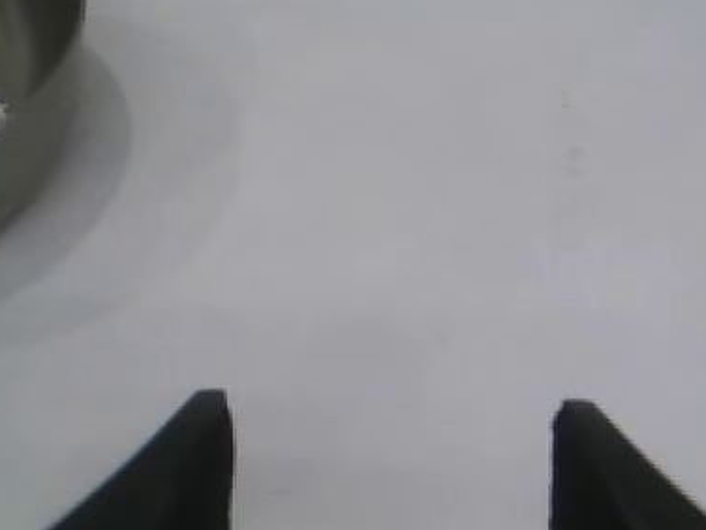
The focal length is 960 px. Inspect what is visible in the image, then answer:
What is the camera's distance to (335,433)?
0.373 meters

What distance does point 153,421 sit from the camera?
37.9 cm

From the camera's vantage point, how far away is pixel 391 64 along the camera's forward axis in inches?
19.66

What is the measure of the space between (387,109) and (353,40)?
2.26 inches

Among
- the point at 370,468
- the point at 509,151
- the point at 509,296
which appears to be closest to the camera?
the point at 370,468

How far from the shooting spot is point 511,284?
0.412 meters

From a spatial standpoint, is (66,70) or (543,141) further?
(543,141)

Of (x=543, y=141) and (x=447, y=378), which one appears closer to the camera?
(x=447, y=378)

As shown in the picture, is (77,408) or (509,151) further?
(509,151)

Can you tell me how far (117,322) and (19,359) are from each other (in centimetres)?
4.0

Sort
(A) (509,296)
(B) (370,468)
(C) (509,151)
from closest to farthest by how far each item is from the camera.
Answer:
(B) (370,468)
(A) (509,296)
(C) (509,151)

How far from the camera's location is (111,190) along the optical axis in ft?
1.480

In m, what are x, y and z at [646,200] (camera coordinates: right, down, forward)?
(0.136, -0.030, 0.438)

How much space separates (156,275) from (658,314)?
214 millimetres

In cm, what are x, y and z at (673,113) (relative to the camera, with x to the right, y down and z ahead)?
(16.0, -7.6, 47.2)

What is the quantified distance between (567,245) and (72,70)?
0.738 feet

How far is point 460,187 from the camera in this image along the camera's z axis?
1.465 ft

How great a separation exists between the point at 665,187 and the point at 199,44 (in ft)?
0.827

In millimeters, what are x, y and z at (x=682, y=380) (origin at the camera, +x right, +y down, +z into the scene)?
(131, 46, 382)

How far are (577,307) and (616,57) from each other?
0.165 m

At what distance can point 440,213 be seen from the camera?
1.435 feet

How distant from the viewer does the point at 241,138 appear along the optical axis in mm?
470

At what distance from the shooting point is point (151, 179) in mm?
455
